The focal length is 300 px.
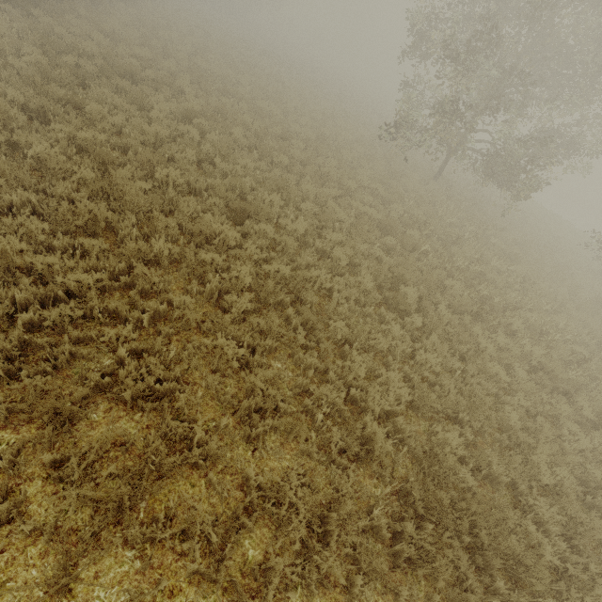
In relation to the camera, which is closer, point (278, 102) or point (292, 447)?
point (292, 447)

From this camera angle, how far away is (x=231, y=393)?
15.0 ft

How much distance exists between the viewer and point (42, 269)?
474cm

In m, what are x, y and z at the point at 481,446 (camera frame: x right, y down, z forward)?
(3.11, 2.51, 5.20)

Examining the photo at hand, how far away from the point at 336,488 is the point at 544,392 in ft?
20.7

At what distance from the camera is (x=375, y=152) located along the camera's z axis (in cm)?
1892

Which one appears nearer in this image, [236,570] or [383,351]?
[236,570]

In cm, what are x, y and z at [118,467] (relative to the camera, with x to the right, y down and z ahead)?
(-196, 180, 325)

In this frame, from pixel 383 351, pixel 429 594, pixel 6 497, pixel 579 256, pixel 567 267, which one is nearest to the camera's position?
pixel 6 497

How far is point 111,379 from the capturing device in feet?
13.3

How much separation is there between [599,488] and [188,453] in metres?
7.61

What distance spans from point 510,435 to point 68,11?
22864 millimetres

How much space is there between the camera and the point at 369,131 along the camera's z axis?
2212cm

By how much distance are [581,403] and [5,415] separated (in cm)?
1053

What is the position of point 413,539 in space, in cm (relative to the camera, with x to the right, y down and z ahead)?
(141, 299, 377)

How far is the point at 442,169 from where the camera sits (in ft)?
60.7

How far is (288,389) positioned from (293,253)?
3.69m

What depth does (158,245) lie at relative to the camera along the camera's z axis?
5.40 metres

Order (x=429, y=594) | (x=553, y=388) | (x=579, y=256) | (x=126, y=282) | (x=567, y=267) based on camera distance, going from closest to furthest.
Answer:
1. (x=429, y=594)
2. (x=126, y=282)
3. (x=553, y=388)
4. (x=567, y=267)
5. (x=579, y=256)

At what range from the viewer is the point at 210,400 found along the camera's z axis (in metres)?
4.37

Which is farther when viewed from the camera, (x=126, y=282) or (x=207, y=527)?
(x=126, y=282)

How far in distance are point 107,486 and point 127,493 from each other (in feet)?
1.96

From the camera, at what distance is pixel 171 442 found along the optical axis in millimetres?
3518
